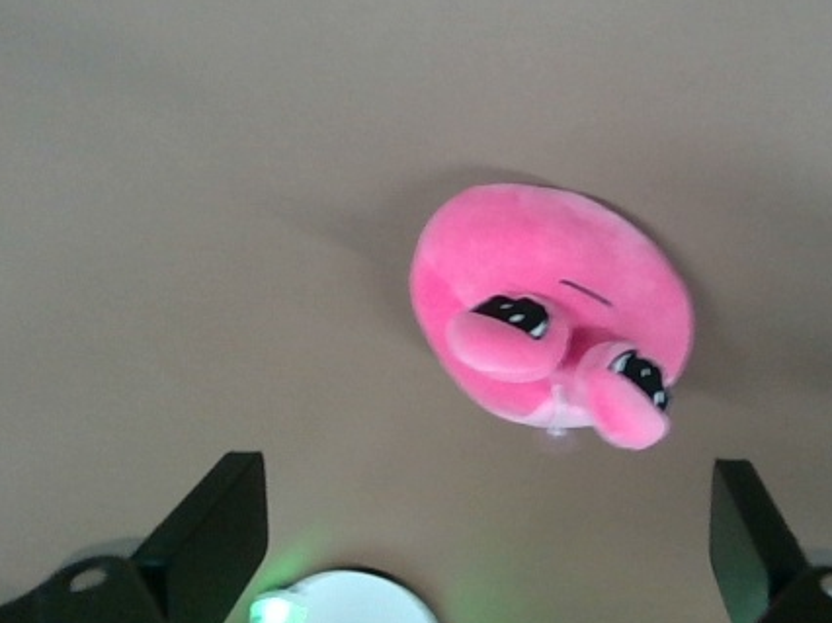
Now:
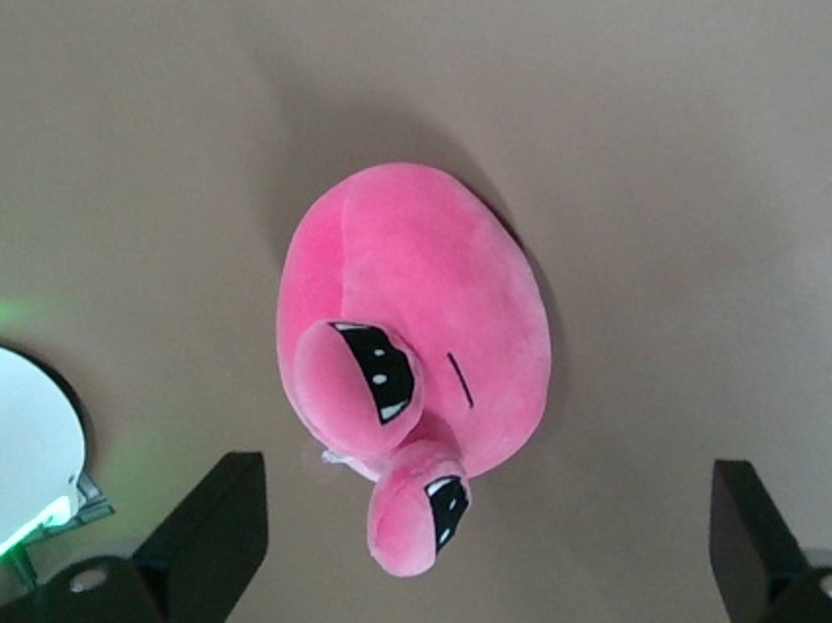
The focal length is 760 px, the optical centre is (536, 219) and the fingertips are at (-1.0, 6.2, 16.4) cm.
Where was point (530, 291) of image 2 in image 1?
[593, 208]
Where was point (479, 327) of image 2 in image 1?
[570, 250]
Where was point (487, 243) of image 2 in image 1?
[534, 198]
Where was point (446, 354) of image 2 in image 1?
[559, 282]
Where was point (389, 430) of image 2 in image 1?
[546, 342]
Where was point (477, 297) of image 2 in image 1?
[552, 232]
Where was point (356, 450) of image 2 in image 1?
[533, 369]
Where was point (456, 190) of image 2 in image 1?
[491, 187]
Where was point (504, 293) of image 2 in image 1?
[572, 219]
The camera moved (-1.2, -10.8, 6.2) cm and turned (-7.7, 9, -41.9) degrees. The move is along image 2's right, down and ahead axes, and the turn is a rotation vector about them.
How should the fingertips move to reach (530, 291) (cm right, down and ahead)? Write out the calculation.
Same point in image 1: (593, 208)
Lens distortion: small
Corrected for the turn = (593, 208) rotated by (7.7, -9, 41.9) degrees = (512, 113)
Disparity in y = 113 − 291 = -178 px
Pixels from centre = 113 − 219 = -106 px
Depth = (focal length × move down − pixels from centre × move ahead) / disparity = (760 × (-10.8) − (-106) × 6.2) / (-178) = (-8208 − (-657.2)) / (-178) = -7550.8 / (-178) = 42.4 cm
Right of the camera = (x − centre x) × depth / focal length = (530 − 536) × 42.4 / 760 = -0.3 cm
Down from the camera = (y − centre y) × depth / focal length = (291 − 219) × 42.4 / 760 = 4.0 cm
Offset = (right, down, depth) − fingertips = (-0.3, 4.0, 42.4) − (-1.0, 6.2, 16.4) = (0.7, -2.2, 26.0) cm
Between the fingers? no
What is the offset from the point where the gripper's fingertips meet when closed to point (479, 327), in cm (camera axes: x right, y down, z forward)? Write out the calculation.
Same point in image 1: (570, 250)
Lens distortion: small
Corrected for the turn = (570, 250) rotated by (7.7, -9, 41.9) degrees = (467, 129)
Disparity in y = 129 − 327 = -198 px
Pixels from centre = 129 − 219 = -90 px
Depth = (focal length × move down − pixels from centre × move ahead) / disparity = (760 × (-10.8) − (-90) × 6.2) / (-198) = (-8208 − (-558)) / (-198) = -7650 / (-198) = 38.6 cm
Right of the camera = (x − centre x) × depth / focal length = (479 − 536) × 38.6 / 760 = -2.9 cm
Down from the camera = (y − centre y) × depth / focal length = (327 − 219) × 38.6 / 760 = 5.5 cm
Offset = (right, down, depth) − fingertips = (-2.9, 5.5, 38.6) − (-1.0, 6.2, 16.4) = (-1.9, -0.7, 22.2) cm
Between the fingers? no
